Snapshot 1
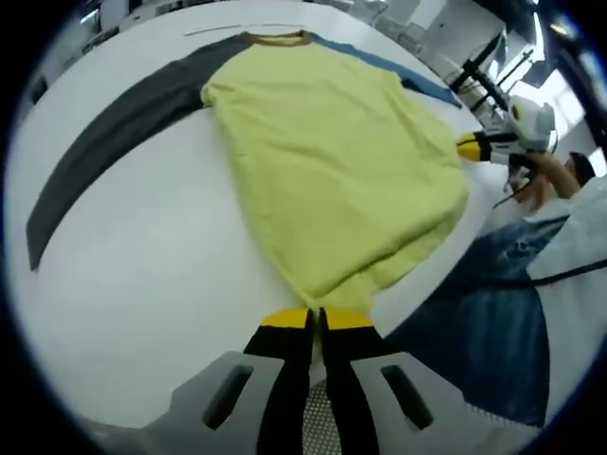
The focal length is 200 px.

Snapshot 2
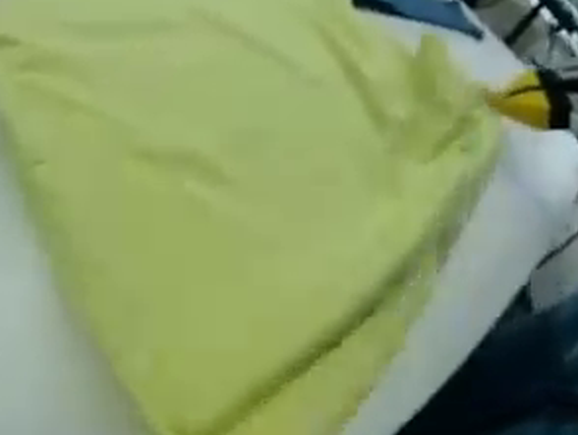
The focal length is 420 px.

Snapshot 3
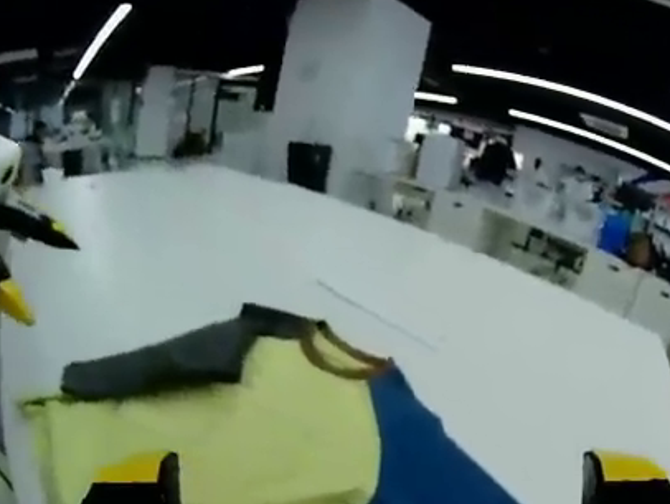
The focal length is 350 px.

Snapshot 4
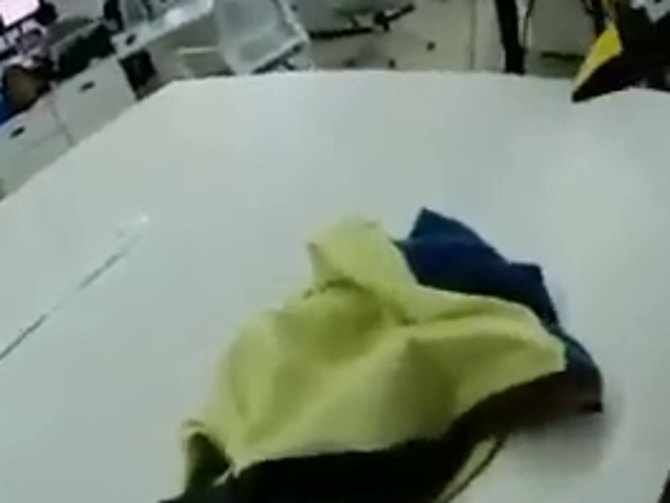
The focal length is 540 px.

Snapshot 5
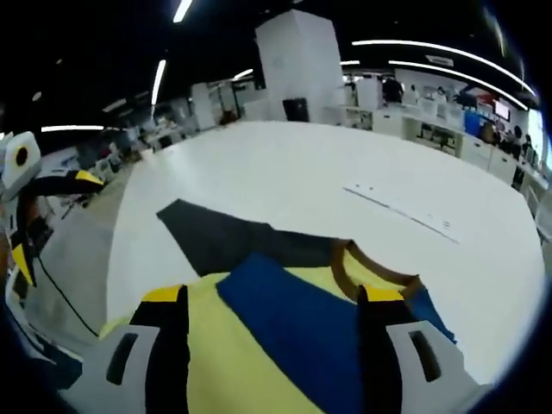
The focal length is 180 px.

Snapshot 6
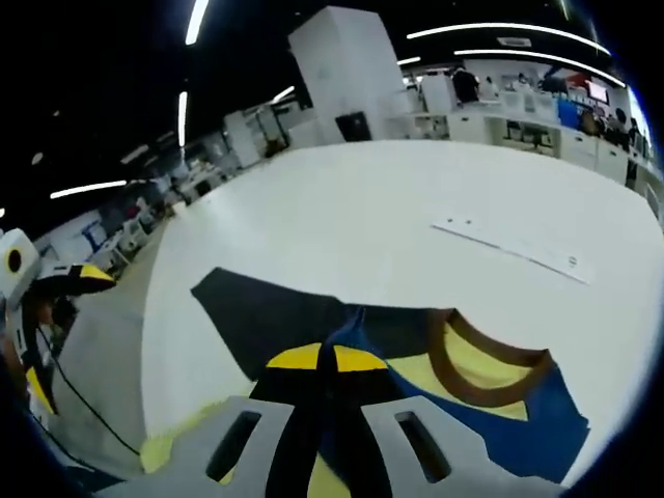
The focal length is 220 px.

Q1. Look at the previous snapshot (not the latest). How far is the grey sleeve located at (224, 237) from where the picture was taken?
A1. 32.5 centimetres, roughly.

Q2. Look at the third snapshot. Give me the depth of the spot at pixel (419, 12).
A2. It's about 321.0 centimetres away.

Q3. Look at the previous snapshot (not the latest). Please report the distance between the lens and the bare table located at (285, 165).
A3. The depth is 56.3 centimetres.

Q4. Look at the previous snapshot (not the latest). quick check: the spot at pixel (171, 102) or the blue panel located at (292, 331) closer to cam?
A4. The nearer one is the blue panel located at (292, 331).

